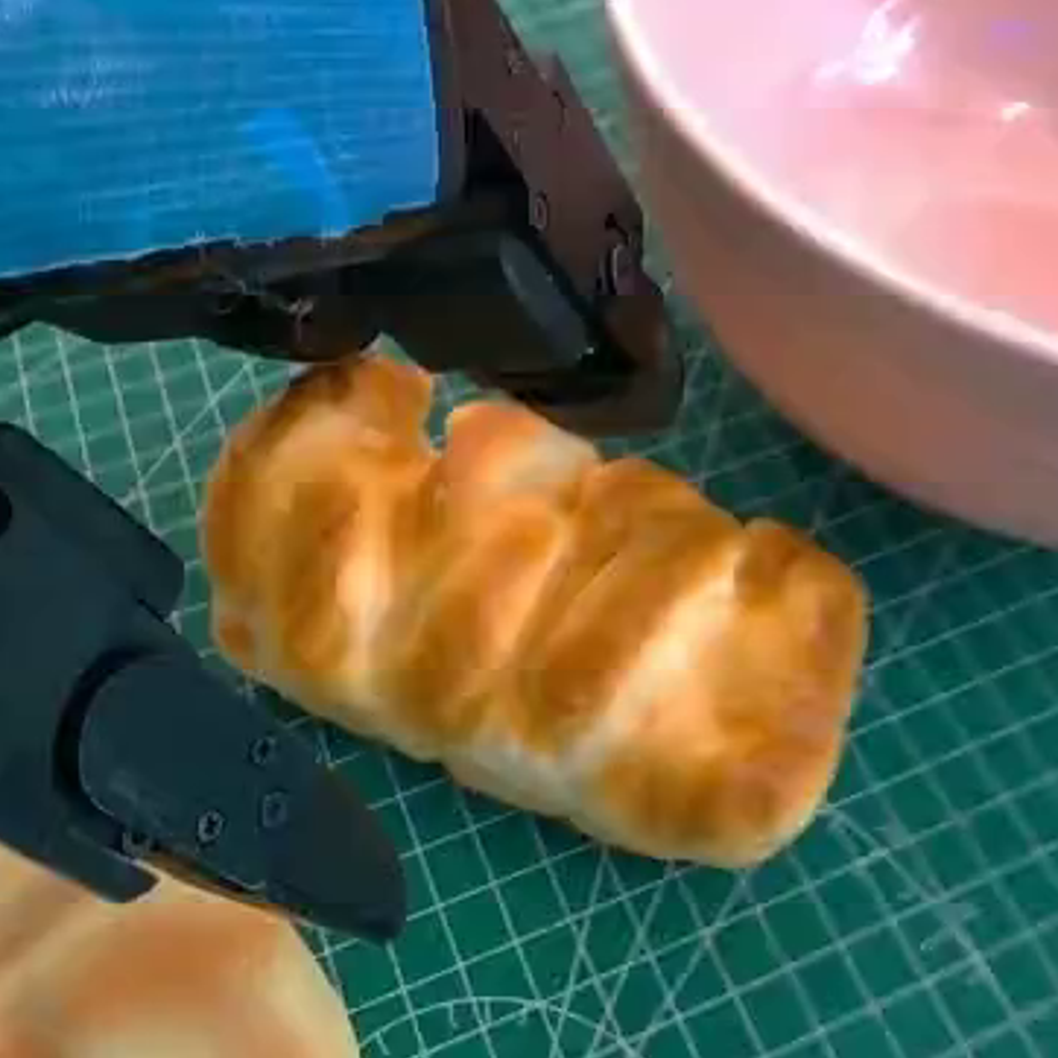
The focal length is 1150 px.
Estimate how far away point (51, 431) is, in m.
0.249
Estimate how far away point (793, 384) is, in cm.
19.0
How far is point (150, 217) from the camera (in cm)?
7.0
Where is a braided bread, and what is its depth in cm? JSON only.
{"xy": [539, 609], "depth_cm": 17.9}
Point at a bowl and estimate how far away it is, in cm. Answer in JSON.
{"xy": [1036, 100], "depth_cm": 27.5}
